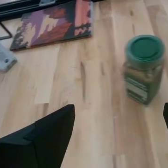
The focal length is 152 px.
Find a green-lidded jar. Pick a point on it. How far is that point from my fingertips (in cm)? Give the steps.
Where the fingertips would meet: pixel (120, 111), depth: about 11.0 cm
Green-lidded jar: pixel (142, 67), depth: about 17.9 cm
Forward = object depth - fingertip depth = 17.9 - 11.0 = 6.9 cm
Right of the fingertips: about 3.3 cm
Down from the fingertips: about -4.0 cm
Total distance = sqrt(forward^2 + right^2 + down^2) = sqrt(6.9^2 + 3.3^2 + (-4.0)^2) = 8.6 cm
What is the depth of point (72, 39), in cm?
36.5
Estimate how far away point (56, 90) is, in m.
0.296
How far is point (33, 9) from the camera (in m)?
0.458
